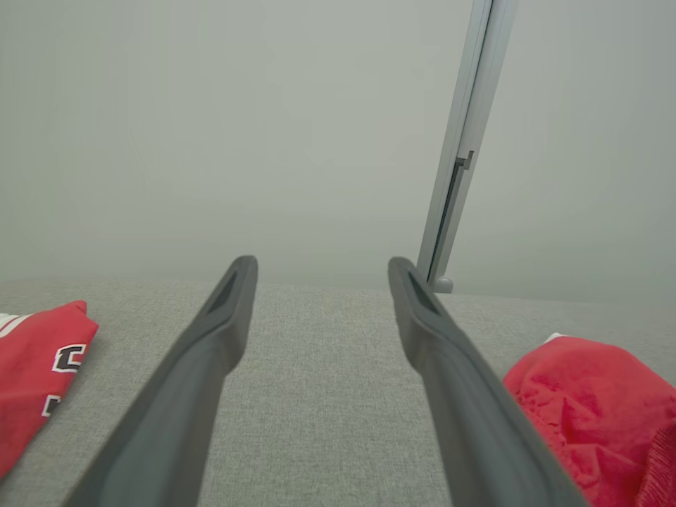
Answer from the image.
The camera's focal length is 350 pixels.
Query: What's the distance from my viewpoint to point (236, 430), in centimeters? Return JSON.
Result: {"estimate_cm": 22.4}
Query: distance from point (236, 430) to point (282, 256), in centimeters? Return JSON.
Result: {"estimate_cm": 47.9}
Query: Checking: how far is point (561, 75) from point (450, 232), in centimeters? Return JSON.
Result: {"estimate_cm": 32.3}
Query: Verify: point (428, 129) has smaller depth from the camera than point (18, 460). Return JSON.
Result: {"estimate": false}
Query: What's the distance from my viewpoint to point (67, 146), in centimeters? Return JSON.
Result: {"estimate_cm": 58.1}
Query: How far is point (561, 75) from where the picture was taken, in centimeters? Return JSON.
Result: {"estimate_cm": 56.3}
